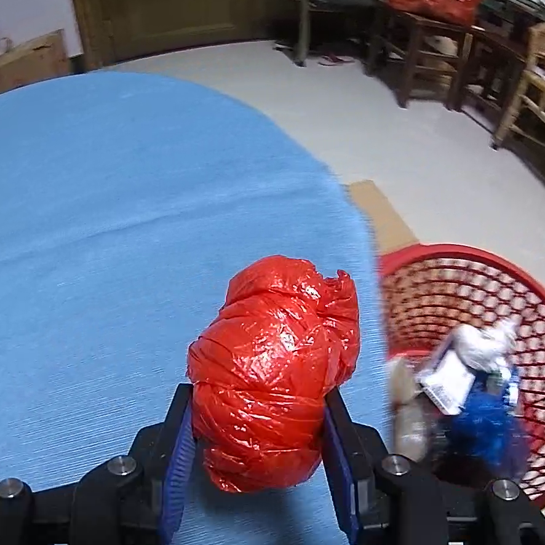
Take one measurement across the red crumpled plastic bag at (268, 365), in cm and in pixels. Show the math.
Actual size ≈ 7.8 cm
Edges: (221, 490), (308, 260)
Size in the image = sqrt((308 - 221)^2 + (490 - 260)^2) = 246 px
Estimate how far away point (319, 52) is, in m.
1.98
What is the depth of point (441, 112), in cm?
157.8
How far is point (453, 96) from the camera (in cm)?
153.8
